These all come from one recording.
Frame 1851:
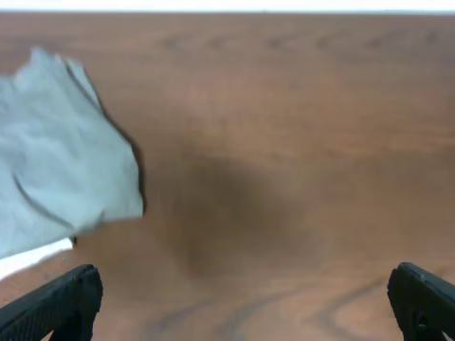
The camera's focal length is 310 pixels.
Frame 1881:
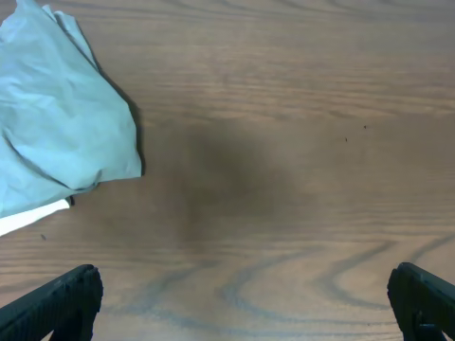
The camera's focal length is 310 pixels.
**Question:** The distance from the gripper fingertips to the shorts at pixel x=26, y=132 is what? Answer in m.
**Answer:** Approx. 0.324 m

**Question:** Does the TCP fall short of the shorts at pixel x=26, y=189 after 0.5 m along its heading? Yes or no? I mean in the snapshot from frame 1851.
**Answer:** No

